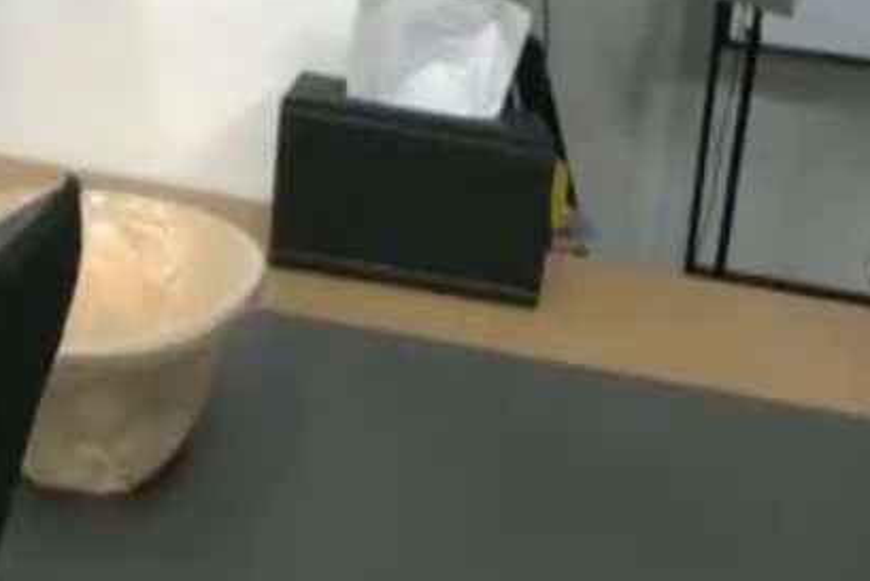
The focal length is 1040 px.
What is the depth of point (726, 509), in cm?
51.9
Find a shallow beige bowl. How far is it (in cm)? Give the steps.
Location: (166, 279)
Opposite edges: (116, 492), (180, 206)
Size in pixels = √((180 − 116)² + (492 − 206)²) = 293 px
Physical size ≈ 14.9 cm
Distance = focal length × physical size / size in pixels = 1040 × 14.9 / 293 = 52.9 cm
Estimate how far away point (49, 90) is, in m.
0.886
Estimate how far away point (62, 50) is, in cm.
88.1
